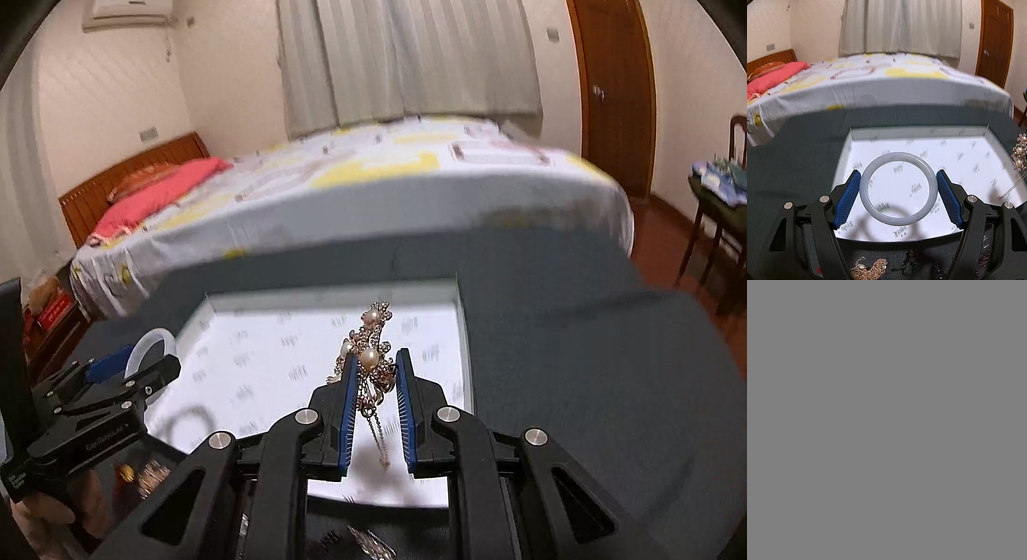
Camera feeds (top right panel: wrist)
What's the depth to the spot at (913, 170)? 8.8 inches
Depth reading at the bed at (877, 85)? 17.8 inches
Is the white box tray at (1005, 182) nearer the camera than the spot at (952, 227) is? no
